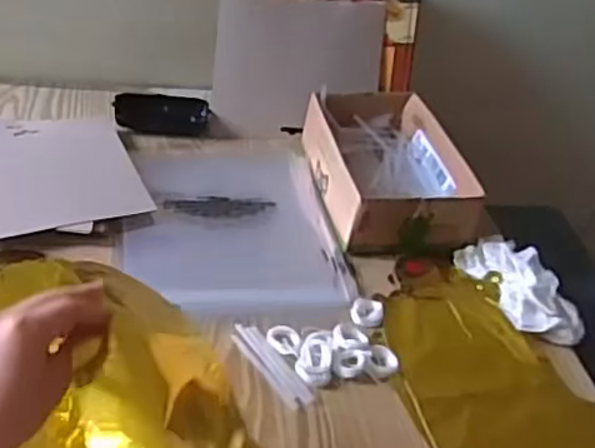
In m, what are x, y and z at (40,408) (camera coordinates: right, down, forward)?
(-0.149, 0.106, 0.423)

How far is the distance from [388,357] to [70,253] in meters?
0.294

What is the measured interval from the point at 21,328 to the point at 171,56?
0.572m

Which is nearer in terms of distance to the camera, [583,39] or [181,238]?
[181,238]

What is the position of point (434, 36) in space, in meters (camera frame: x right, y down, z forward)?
(0.172, -0.244, 0.967)

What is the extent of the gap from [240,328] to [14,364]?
26.4 centimetres

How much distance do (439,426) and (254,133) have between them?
0.397 m

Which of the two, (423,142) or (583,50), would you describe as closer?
(423,142)

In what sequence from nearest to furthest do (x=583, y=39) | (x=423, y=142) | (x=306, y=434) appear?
(x=306, y=434), (x=423, y=142), (x=583, y=39)

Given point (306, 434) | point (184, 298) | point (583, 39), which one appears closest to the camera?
point (306, 434)

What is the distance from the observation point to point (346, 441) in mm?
597

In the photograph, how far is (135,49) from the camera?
900 mm

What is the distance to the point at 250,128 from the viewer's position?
880 mm

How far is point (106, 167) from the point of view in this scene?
74.8 cm

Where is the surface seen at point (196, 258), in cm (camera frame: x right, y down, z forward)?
(-9.8, 3.1, 70.7)

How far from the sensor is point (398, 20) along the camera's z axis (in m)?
0.869

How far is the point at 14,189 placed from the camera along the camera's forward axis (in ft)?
2.297

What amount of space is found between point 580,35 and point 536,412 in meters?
0.544

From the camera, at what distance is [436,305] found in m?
0.715

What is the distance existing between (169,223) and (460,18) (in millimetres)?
483

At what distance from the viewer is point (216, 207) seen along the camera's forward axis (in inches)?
29.90

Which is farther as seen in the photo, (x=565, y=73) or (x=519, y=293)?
(x=565, y=73)

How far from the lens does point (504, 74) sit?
1.011m
